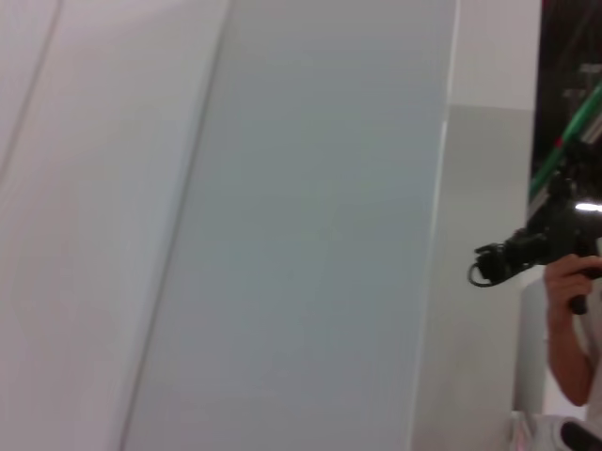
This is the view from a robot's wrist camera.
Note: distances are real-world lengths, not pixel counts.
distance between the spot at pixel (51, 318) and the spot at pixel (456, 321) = 60 inches.
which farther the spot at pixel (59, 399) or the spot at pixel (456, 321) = The spot at pixel (456, 321).
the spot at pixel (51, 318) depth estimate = 24 inches.
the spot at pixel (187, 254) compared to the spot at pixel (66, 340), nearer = The spot at pixel (66, 340).
